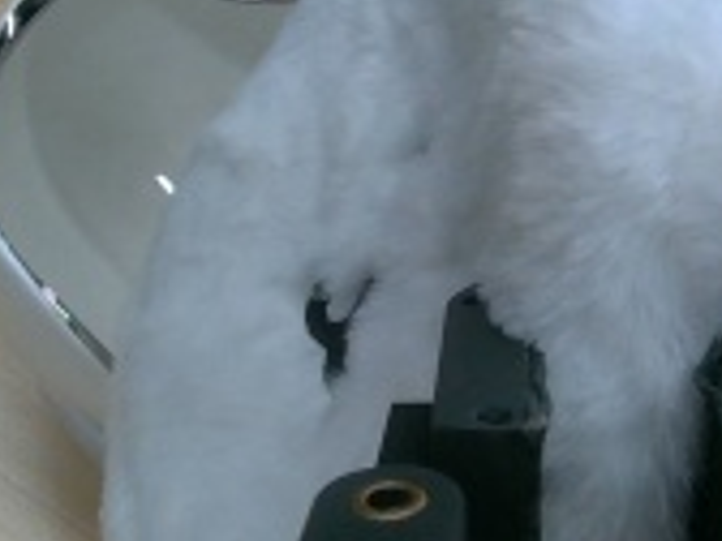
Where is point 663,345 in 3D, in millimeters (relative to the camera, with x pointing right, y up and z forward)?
(29, -7, 87)

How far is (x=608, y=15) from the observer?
97mm

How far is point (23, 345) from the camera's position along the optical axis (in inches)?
8.21

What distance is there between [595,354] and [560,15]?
0.121 feet

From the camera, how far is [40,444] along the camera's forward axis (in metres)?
0.266

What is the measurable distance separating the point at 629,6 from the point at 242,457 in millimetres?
82

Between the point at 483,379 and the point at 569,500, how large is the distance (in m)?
0.014

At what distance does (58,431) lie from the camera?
0.269 m

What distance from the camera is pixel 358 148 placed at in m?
0.142

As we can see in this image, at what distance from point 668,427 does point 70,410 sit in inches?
6.33

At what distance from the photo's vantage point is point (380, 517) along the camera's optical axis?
0.226ft

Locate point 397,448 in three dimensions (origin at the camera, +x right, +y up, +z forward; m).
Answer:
(0.004, -0.016, 0.085)

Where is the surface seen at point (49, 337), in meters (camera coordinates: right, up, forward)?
(-0.060, -0.013, 0.197)

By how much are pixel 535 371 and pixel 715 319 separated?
19mm

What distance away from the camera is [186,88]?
0.811 ft

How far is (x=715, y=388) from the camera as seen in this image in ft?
0.276

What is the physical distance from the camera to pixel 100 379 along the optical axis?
0.195 meters
